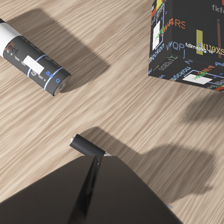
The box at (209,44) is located 0.13 metres from the end effector's fingertips.
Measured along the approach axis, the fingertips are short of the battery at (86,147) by 0.04 metres.
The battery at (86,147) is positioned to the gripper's left.
